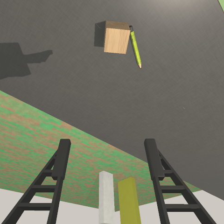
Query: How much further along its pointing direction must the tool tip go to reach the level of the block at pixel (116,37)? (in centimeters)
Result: 23.9
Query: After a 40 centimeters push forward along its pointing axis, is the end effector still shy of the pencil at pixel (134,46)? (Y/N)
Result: N
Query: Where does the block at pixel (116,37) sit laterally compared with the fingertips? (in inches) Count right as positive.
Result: +0.8
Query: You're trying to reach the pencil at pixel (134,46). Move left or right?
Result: right
